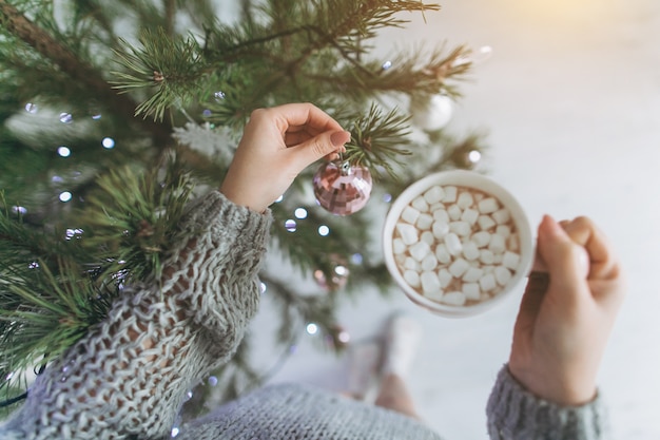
would the round christmas bauble at pixel (343, 187) be more than 11 centimeters across

nope

what depth is the round christmas bauble at pixel (343, 187) at

52.1 centimeters from the camera.

